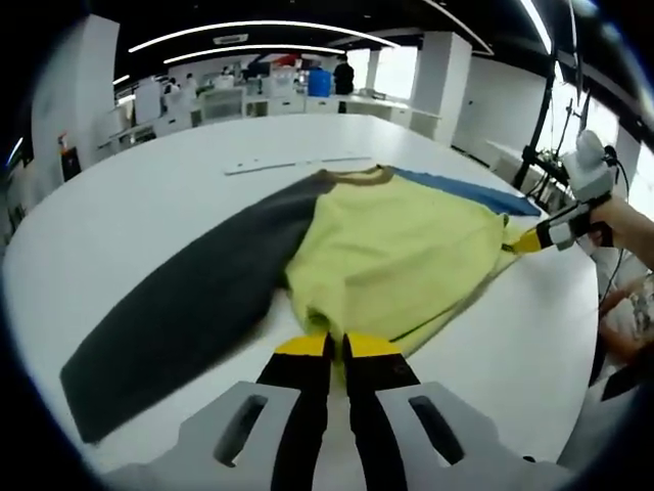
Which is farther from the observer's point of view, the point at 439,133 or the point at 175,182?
the point at 439,133

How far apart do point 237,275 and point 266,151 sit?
1.083 feet

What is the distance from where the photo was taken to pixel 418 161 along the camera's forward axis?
47.6cm

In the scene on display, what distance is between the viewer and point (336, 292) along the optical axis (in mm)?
162

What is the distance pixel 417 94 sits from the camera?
3.48 metres

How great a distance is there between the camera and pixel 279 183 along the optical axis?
0.31 meters

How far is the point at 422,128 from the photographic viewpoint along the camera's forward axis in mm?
3510

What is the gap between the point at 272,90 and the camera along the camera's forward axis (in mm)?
1733

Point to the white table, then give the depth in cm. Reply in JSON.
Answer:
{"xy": [153, 205], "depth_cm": 24.2}

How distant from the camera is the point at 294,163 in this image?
37.3 centimetres

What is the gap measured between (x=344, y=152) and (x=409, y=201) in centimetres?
21.3

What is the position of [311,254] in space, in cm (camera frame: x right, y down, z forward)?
(-2.3, 1.3, 19.8)

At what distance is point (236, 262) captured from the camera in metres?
0.18

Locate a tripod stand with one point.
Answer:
[528,154]

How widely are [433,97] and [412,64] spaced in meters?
1.42

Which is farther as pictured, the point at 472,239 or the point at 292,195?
the point at 292,195

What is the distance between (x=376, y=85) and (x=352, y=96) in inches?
116.08

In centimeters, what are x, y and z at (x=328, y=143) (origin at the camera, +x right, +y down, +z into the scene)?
(-1.9, -23.1, 48.6)

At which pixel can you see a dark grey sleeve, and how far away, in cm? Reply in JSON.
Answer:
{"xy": [175, 317], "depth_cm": 12.9}

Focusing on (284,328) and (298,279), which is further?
(298,279)
